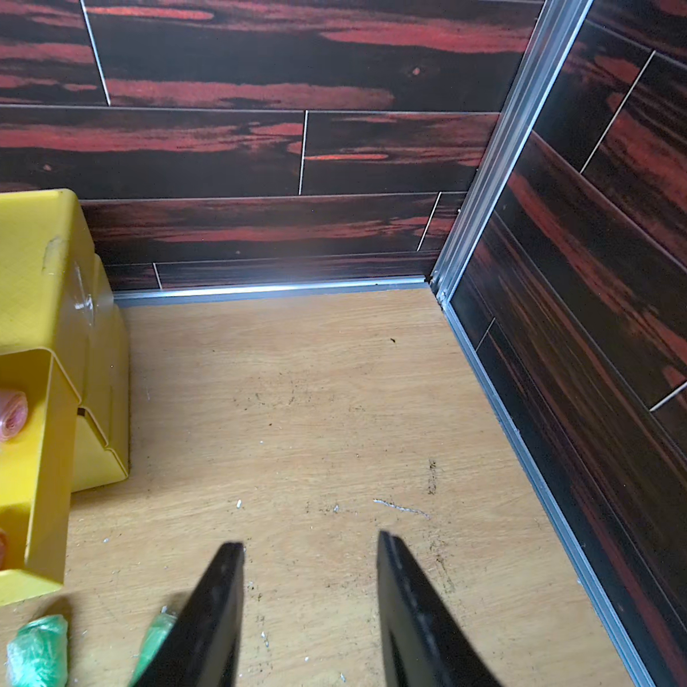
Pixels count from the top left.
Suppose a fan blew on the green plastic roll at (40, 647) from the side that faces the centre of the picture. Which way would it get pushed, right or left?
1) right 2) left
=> 2
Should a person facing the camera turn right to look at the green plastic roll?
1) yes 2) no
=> 1
